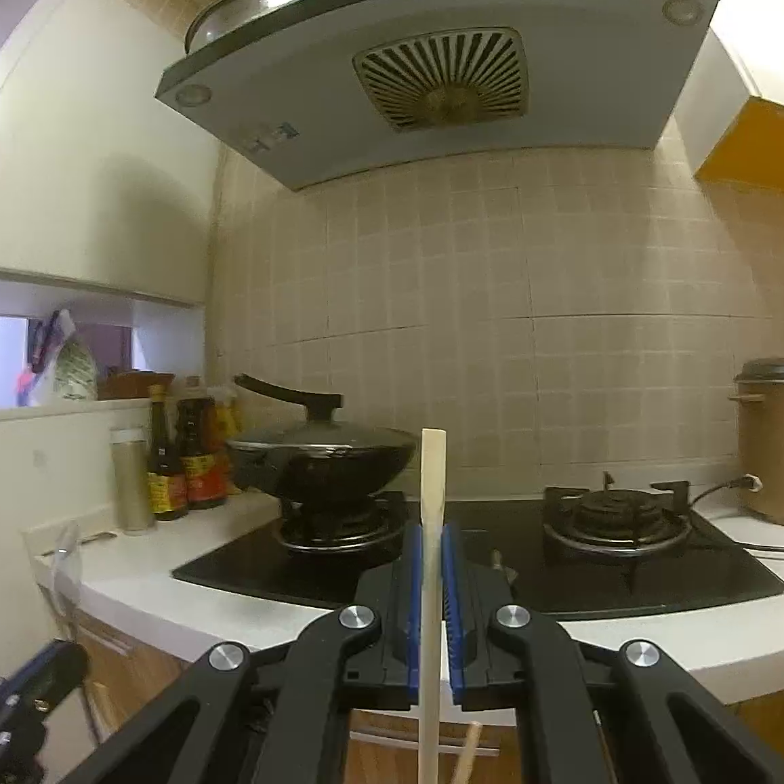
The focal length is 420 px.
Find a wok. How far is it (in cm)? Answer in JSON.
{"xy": [319, 457], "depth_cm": 48.0}
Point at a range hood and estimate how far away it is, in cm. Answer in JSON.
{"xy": [319, 87], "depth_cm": 53.5}
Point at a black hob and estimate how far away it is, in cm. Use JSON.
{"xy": [560, 580], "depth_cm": 41.5}
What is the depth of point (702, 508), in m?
0.58
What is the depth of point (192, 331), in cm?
95.5
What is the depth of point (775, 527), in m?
0.44
